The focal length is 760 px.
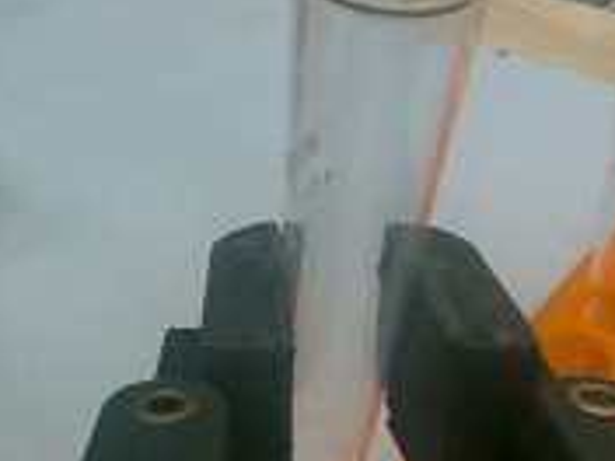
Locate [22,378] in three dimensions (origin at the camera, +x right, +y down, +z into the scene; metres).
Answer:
(-0.109, 0.057, 0.284)

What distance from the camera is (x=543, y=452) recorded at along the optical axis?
7.2cm

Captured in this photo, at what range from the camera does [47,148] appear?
1.299ft

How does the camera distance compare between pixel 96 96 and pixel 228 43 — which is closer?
pixel 96 96

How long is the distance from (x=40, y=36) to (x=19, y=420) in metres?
0.298

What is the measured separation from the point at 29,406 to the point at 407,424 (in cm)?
22.1

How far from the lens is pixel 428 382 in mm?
83

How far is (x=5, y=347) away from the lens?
0.297m

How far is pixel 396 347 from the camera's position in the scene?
3.58 inches

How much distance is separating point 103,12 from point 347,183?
0.472 metres

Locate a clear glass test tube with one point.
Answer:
(379,141)

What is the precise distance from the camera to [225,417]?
70 mm

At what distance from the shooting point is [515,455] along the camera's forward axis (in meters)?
0.079

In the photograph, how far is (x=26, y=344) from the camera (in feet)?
0.978

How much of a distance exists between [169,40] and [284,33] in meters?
0.070

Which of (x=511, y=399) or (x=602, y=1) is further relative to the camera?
(x=602, y=1)

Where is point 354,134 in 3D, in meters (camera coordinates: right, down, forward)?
(0.004, -0.009, 0.070)

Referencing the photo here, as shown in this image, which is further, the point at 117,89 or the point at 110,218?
the point at 117,89
